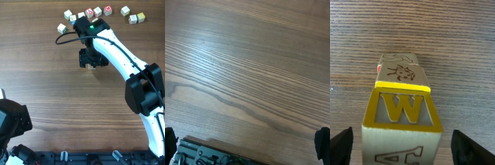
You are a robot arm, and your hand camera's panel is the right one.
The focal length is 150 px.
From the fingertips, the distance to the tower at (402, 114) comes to 37 mm.
